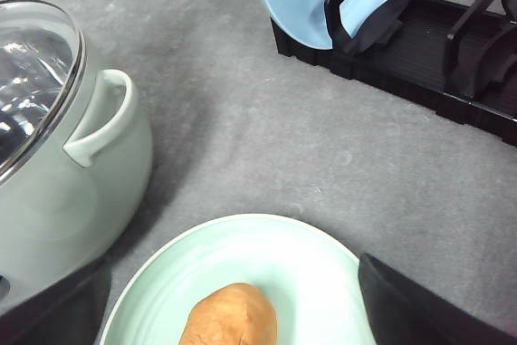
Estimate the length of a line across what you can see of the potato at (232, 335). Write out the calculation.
Actual size ≈ 6.1 cm
Endpoints: (181, 335), (276, 335)
Apparent size = 276 − 181 = 95 px
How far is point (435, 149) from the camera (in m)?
0.33
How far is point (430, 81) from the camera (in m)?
0.36
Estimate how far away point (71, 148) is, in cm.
27.1
